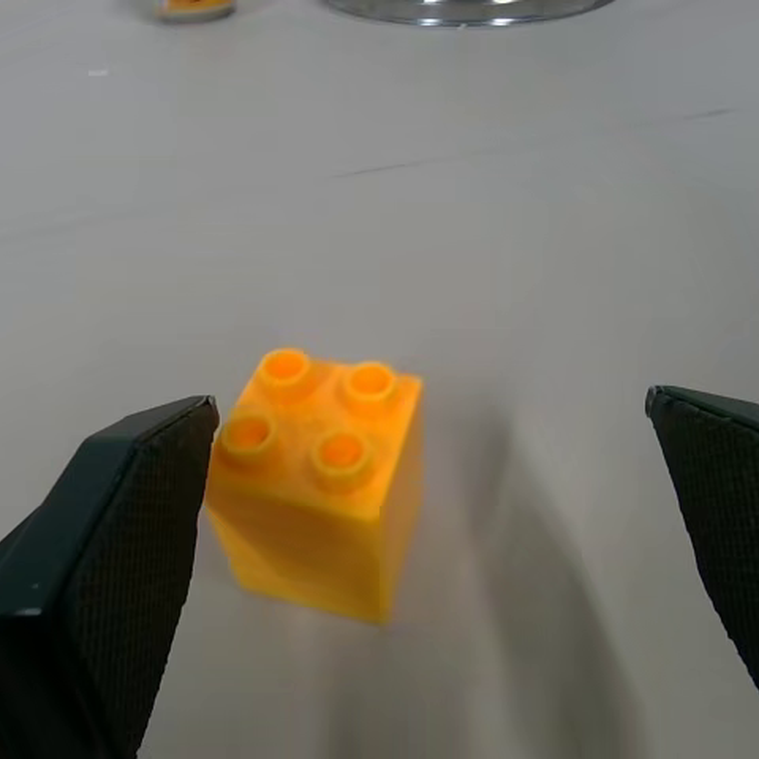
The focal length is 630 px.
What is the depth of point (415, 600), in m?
0.128
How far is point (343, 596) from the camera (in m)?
0.120
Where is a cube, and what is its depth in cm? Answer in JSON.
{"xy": [323, 481], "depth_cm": 10.3}
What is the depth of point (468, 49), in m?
0.339
